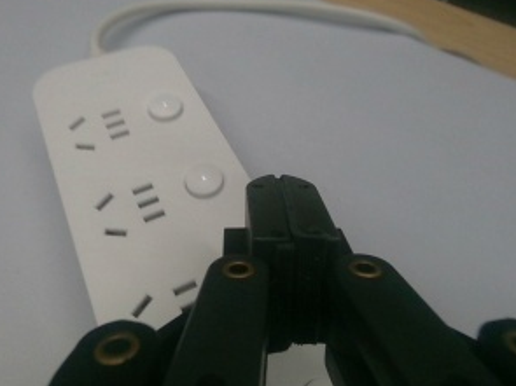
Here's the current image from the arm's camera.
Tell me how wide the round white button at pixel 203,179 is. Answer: ~1.4 centimetres
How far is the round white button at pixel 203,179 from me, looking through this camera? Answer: ~14.5 centimetres
